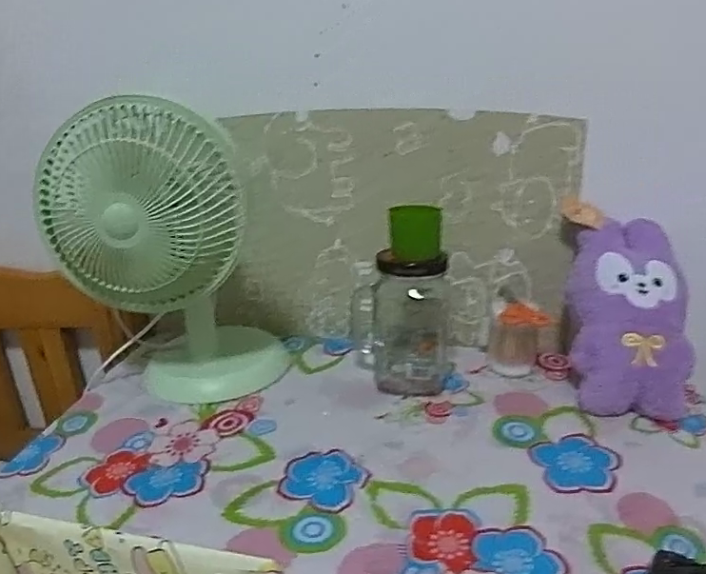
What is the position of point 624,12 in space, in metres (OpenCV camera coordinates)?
(0.299, -0.327, 0.563)

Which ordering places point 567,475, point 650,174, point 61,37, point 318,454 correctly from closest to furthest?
1. point 567,475
2. point 318,454
3. point 650,174
4. point 61,37

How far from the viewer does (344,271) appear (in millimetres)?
726

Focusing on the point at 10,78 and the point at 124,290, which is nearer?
the point at 124,290

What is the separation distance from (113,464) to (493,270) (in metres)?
0.47

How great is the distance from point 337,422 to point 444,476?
0.429 feet

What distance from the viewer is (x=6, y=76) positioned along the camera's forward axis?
72.0cm

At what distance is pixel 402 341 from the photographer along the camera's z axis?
575 millimetres

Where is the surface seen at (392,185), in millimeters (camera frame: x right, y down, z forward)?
(46, -121, 684)

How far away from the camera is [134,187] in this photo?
0.49 m

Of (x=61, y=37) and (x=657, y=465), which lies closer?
(x=657, y=465)

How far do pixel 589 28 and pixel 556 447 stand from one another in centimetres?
45.7

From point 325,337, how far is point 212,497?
0.33 m

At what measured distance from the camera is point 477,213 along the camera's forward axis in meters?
0.67

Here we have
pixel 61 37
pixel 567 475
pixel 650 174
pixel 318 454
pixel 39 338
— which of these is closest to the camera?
pixel 567 475

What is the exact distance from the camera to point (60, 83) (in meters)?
0.71

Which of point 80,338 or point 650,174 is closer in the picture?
point 650,174

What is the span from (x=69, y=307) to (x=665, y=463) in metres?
0.77

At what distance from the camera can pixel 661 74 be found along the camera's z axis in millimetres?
574

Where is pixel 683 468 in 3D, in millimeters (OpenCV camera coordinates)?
(304, 148, 454)

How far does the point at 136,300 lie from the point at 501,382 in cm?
39.2

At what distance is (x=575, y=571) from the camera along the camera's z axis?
34.8 cm

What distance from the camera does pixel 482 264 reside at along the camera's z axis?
27.09 inches
